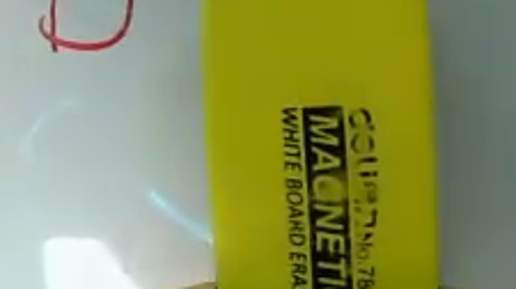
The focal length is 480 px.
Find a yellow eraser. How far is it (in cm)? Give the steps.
Pixel: (319, 86)
Endpoints: (212, 203), (434, 193)
Size in pixels = √((434 - 212)² + (203 - 193)²) = 222 px
Real size ≈ 4.3 cm
Distance = focal length × real size / size in pixels = 480 × 4.3 / 222 = 9.3 cm
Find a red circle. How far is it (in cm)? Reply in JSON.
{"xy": [49, 21], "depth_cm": 13.3}
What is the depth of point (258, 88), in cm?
9.2
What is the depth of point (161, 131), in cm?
12.8
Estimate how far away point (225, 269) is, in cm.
8.8
